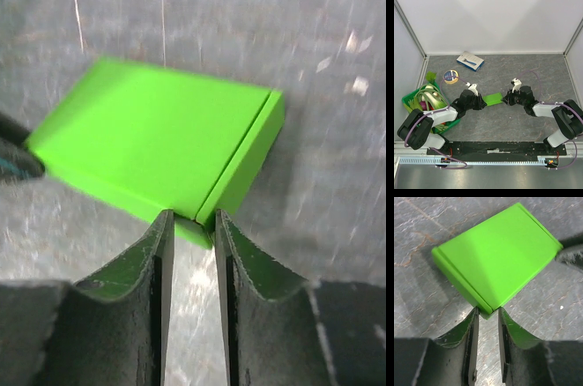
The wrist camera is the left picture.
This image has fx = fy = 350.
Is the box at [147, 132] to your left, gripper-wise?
Yes

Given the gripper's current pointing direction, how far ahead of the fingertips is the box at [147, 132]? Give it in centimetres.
4.9 cm

